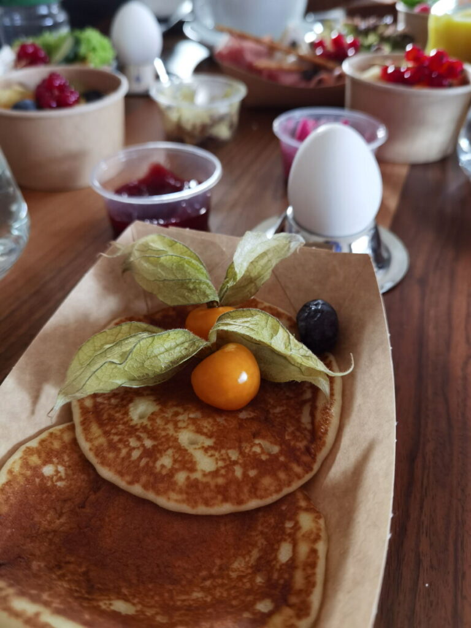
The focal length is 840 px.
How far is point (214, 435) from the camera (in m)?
0.34
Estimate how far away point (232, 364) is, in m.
0.34
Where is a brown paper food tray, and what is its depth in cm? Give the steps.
Pixel: (284, 92)
Opposite edges: (221, 69), (344, 100)
Span in the image = √((344 - 221)² + (100 - 69)²) = 127 px
True span ≈ 9.2 cm
Depth = focal length · true span / span in the image = 840 · 9.2 / 127 = 60.9 cm
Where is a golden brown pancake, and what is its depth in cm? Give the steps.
Pixel: (208, 439)
Opposite edges: (78, 439), (334, 437)
Span in the image = √((334 - 78)² + (439 - 437)²) = 256 px
True span ≈ 10.4 cm
Depth = focal length · true span / span in the image = 840 · 10.4 / 256 = 34.1 cm
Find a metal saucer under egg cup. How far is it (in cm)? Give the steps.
Pixel: (363, 243)
Opposite edges: (285, 220), (408, 265)
Span in the image = √((408 - 285)² + (265 - 220)²) = 131 px
True span ≈ 6.8 cm
Depth = focal length · true span / span in the image = 840 · 6.8 / 131 = 43.6 cm
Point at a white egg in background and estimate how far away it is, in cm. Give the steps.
Pixel: (334, 182)
Opposite edges: (334, 236), (335, 124)
Span in the image = √((335 - 334)² + (236 - 124)²) = 112 px
True span ≈ 5.6 cm
Depth = focal length · true span / span in the image = 840 · 5.6 / 112 = 42.0 cm
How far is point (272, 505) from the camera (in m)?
0.33
